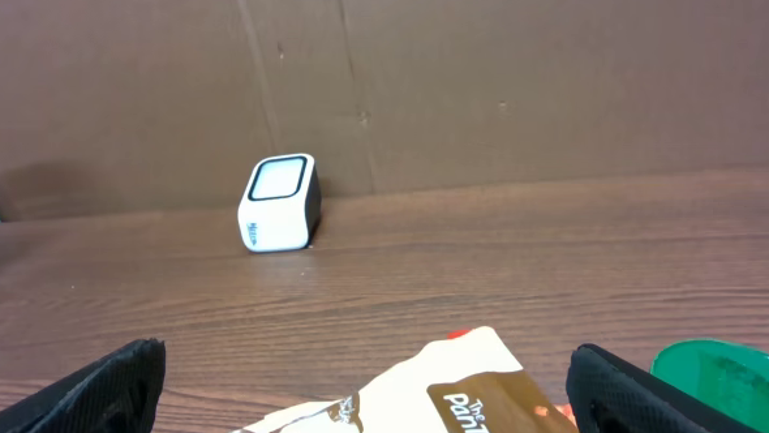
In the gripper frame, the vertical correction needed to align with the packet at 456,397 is 0.126 m down.
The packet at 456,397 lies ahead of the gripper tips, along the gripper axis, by 0.102 m.
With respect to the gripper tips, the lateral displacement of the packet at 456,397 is 0.050 m to the right.
